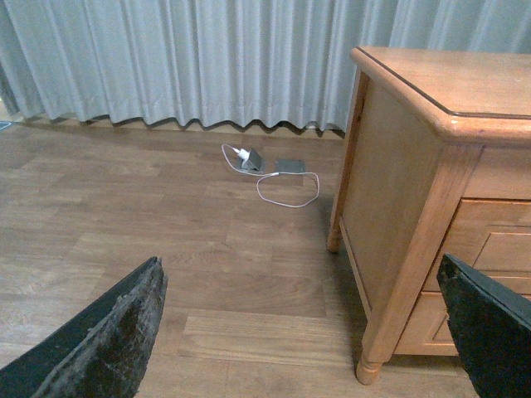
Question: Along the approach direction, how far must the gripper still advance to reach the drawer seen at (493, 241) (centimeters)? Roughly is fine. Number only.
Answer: 24

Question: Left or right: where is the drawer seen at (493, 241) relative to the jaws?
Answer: right

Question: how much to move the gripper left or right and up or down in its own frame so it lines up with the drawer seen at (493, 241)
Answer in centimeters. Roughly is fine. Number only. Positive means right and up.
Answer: [27, -17]

